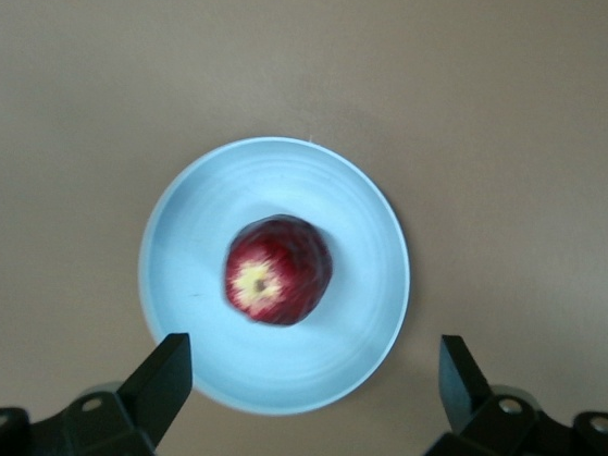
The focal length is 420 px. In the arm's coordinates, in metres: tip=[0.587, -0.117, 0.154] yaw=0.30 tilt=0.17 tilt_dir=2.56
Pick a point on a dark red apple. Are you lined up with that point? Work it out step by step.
Dark red apple: pixel (278, 268)
Where the gripper would land: (351, 291)
Error right in the image ~ -0.033 m
Error up in the image ~ 0.027 m
Image right, in the arm's axes = (cos(yaw), sin(yaw)) = (cos(0.30), sin(0.30)) = (0.955, 0.296)
Image up, in the arm's axes = (-sin(yaw), cos(yaw)) = (-0.296, 0.955)
Move = error right * image right + error up * image up = -0.033 * (0.955, 0.296) + 0.027 * (-0.296, 0.955) = (-0.040, 0.016) m
New position = tip + move = (0.587, -0.117) + (-0.040, 0.016) = (0.547, -0.101) m
Length of the move = sqrt((-0.040)**2 + 0.016**2) = 0.043 m
Lined up (within 0.02 m)? 0.043 >= 0.02, so no
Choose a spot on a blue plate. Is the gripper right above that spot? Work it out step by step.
Blue plate: pixel (257, 368)
Where the gripper would land: (351, 291)
Error right in the image ~ -0.074 m
Error up in the image ~ -0.059 m
Image right, in the arm's axes = (cos(yaw), sin(yaw)) = (cos(0.30), sin(0.30)) = (0.955, 0.296)
Image up, in the arm's axes = (-sin(yaw), cos(yaw)) = (-0.296, 0.955)
Move = error right * image right + error up * image up = -0.074 * (0.955, 0.296) + (-0.059) * (-0.296, 0.955) = (-0.053, -0.078) m
New position = tip + move = (0.587, -0.117) + (-0.053, -0.078) = (0.534, -0.195) m
Length of the move = sqrt((-0.053)**2 + (-0.078)**2) = 0.094 m
Lined up (within 0.02 m)? 0.094 >= 0.02, so no
